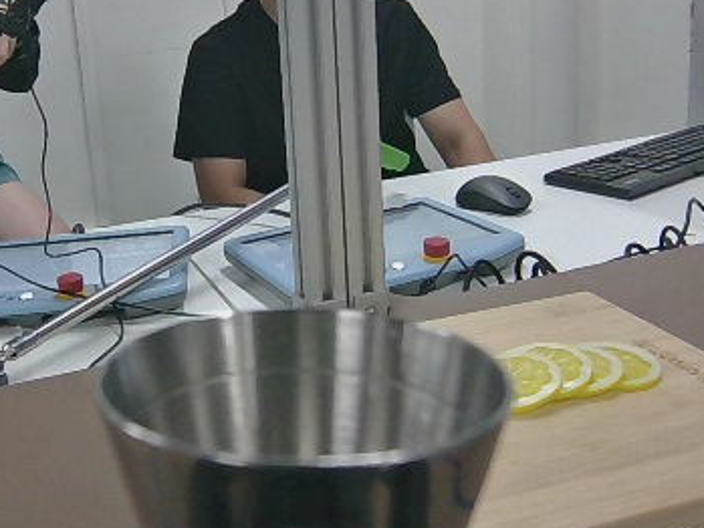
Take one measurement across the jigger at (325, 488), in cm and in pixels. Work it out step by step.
Actual size: about 8.1 cm
Opposite edges: (130, 488), (479, 488)
Apparent size = 479 - 130 = 349 px
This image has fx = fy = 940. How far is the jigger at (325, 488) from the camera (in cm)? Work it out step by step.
Depth = focal length * actual size / apparent size = 940 * 8.1 / 349 = 21.8 cm
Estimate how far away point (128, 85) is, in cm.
257.7
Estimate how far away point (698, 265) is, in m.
0.75
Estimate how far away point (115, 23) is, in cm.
253.3
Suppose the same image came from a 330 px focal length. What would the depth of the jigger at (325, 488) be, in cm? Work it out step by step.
Depth = focal length * actual size / apparent size = 330 * 8.1 / 349 = 7.7 cm
